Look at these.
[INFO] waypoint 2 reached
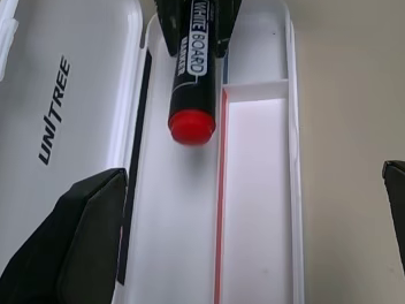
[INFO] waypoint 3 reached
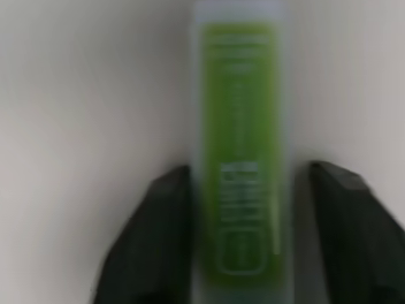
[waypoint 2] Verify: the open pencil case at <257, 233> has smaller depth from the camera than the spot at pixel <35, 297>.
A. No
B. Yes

A. No

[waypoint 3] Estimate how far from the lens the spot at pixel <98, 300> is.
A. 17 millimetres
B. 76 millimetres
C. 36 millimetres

B. 76 millimetres

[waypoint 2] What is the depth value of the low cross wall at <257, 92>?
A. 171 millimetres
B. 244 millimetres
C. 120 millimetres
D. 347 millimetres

B. 244 millimetres

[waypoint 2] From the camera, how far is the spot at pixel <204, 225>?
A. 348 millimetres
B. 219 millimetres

B. 219 millimetres

